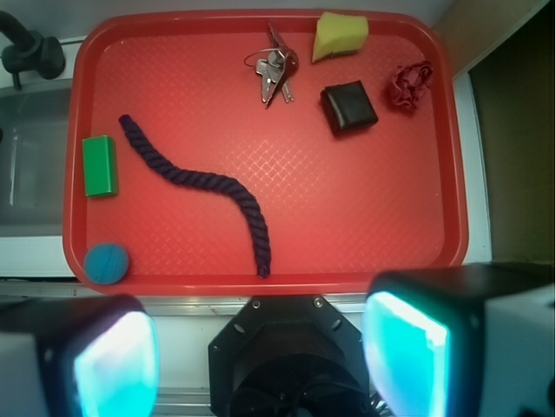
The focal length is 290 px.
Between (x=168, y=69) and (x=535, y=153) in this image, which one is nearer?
(x=535, y=153)

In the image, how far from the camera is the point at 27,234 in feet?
0.950

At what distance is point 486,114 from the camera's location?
29.5 cm

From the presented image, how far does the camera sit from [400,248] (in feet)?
0.959

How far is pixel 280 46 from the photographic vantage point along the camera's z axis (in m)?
0.295

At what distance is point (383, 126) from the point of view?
0.302 m

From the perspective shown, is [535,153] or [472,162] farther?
[472,162]

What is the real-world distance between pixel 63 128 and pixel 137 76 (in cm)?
10.0

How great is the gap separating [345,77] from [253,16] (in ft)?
0.389

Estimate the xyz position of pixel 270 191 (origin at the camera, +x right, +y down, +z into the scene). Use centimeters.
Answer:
(0.7, -2.2, 29.4)

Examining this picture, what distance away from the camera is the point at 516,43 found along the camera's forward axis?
0.797 ft

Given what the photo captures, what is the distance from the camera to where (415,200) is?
0.296 m

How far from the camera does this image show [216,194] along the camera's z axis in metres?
0.292

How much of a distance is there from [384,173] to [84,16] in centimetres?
36.6

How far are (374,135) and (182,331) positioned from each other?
283mm

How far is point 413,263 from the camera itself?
291 millimetres

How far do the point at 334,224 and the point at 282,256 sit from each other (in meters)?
0.062

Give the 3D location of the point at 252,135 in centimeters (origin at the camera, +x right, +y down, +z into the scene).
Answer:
(-1.2, -8.0, 29.8)

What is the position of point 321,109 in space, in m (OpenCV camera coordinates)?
(0.060, -0.109, 0.302)

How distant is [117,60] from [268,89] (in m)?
0.170
